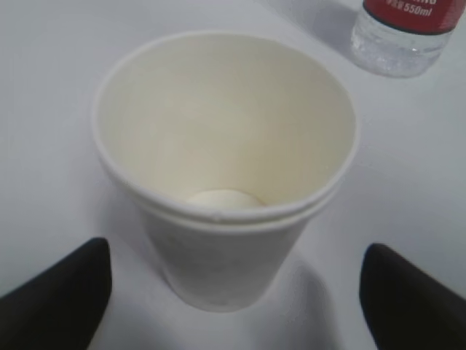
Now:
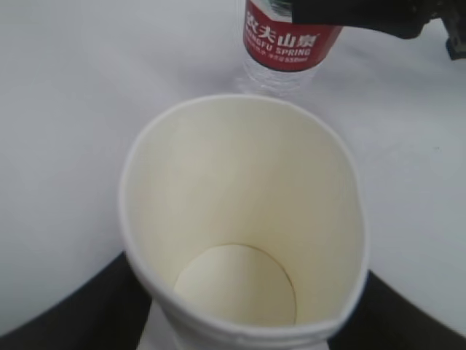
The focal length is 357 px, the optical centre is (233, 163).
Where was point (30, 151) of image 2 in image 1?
[72, 74]
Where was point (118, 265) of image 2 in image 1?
on the gripper
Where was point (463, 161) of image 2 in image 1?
out of view
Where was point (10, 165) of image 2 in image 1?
[51, 86]
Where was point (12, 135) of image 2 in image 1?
[53, 60]
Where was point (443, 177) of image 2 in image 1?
out of view
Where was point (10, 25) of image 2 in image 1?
out of view
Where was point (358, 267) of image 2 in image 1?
on the gripper
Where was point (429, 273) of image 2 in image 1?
out of view
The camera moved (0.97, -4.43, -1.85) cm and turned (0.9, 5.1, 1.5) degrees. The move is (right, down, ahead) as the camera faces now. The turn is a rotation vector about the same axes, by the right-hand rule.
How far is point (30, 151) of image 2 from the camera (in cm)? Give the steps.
Same point in image 1: (72, 74)
Lens distortion: small
Corrected for the turn = (72, 74) rotated by (-0.9, -5.1, -1.5) degrees = (30, 81)
Disparity in y = 81 - 151 = -70 px
Pixels from centre = 81 - 163 = -82 px
Depth = (focal length * move down - pixels from centre * move ahead) / disparity = (357 * (-4.43) - (-82) * (-1.85)) / (-70) = (-1581.51 - 151.7) / (-70) = -1733.21 / (-70) = 24.8 cm
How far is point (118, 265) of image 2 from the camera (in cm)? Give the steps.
Same point in image 1: it moves with the camera, so can't triangulate
Depth by eye ≈ 9.9 cm
